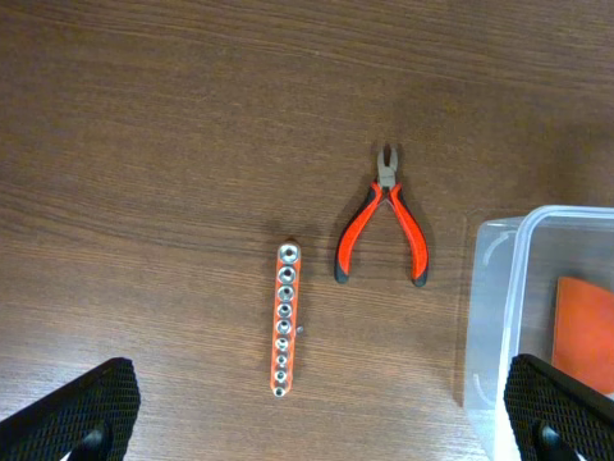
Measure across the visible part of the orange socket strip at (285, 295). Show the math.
Real span: about 12.3 cm
Opposite edges: (280, 396), (289, 241)
Apparent span = sqrt((289 - 280)^2 + (396 - 241)^2) = 155 px
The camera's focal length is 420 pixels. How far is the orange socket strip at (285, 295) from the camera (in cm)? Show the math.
Distance = focal length * real span / apparent span = 420 * 12.3 / 155 = 33.3 cm
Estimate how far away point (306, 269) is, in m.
0.34
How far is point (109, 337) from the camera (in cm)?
33.5
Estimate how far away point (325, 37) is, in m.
0.33
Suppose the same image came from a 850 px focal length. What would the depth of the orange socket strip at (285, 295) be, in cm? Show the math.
Distance = focal length * real span / apparent span = 850 * 12.3 / 155 = 67.5 cm
